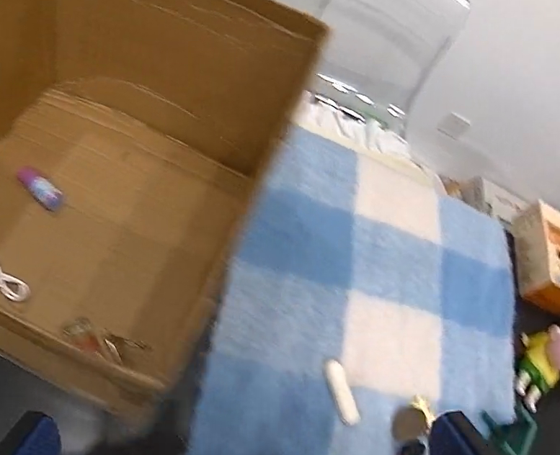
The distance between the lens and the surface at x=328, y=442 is 376 mm.
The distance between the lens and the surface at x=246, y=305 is 414 mm.
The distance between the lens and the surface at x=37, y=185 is 373 mm.
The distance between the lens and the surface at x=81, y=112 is 446 mm.
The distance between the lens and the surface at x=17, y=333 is 166 mm.
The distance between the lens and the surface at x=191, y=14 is 348 mm.
